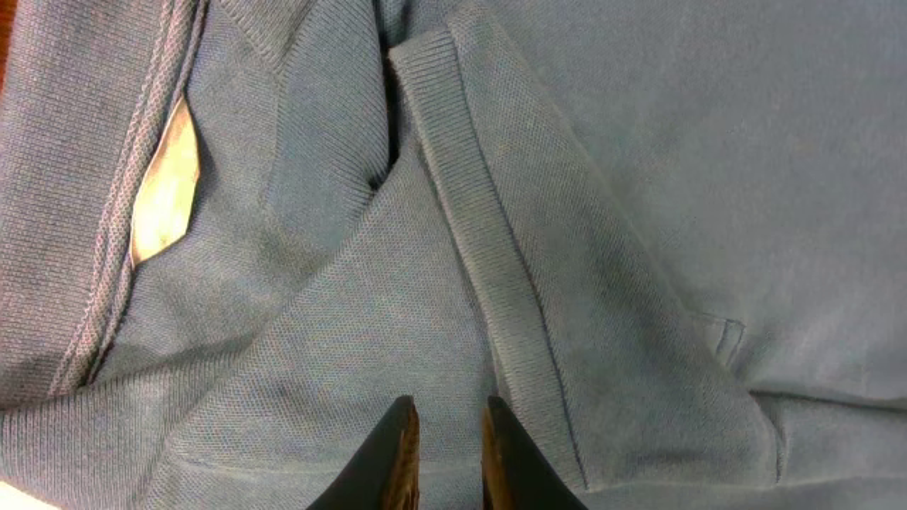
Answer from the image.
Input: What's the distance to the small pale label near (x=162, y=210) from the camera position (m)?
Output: 0.134 m.
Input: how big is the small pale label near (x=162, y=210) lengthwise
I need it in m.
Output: 0.046 m.
